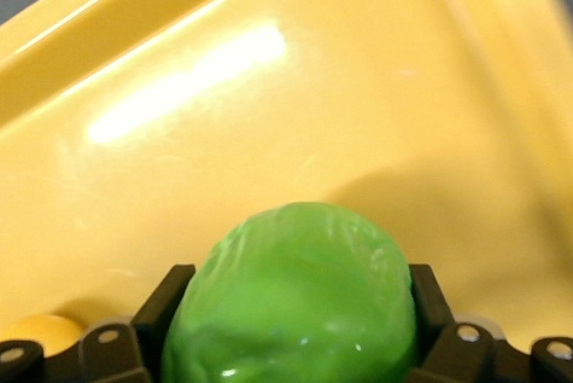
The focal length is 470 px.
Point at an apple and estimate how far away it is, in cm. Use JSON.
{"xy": [291, 311], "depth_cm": 10.8}
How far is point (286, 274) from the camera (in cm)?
11.4
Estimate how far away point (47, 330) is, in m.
0.202
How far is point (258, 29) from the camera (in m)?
0.188
